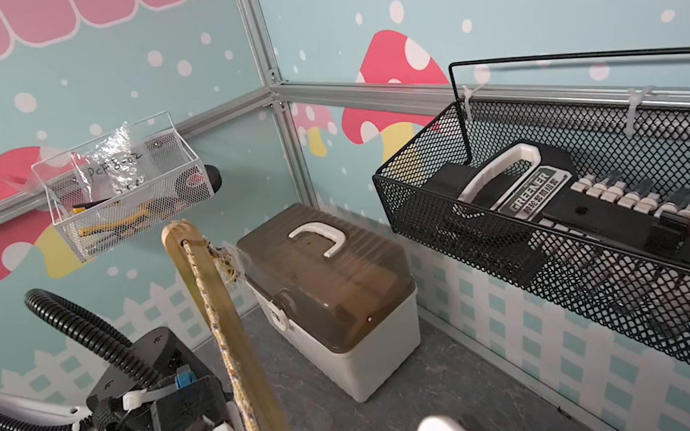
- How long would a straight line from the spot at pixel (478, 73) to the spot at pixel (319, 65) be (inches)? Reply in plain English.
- From the spot at pixel (478, 73) to the spot at pixel (319, 65) it is 14.0 in.
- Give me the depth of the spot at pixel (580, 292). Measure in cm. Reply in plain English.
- The spot at pixel (580, 292) sits 30.7 cm from the camera.
